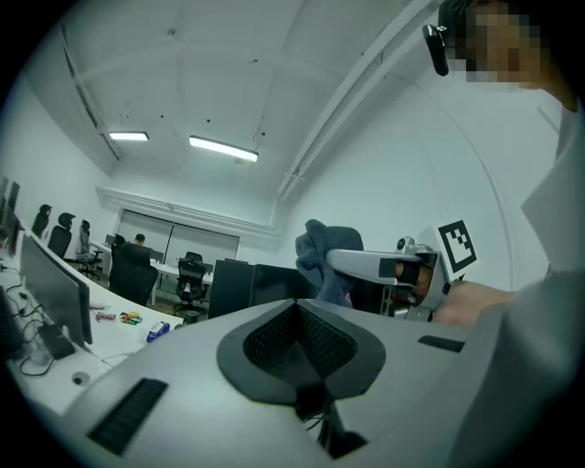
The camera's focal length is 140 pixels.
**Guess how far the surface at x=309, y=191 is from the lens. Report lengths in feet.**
The range from the camera to the surface at x=309, y=191 is 8ft.

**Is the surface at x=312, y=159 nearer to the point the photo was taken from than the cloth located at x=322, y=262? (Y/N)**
N

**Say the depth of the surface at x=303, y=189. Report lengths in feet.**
The z-distance from the camera to the surface at x=303, y=189 is 9ft.

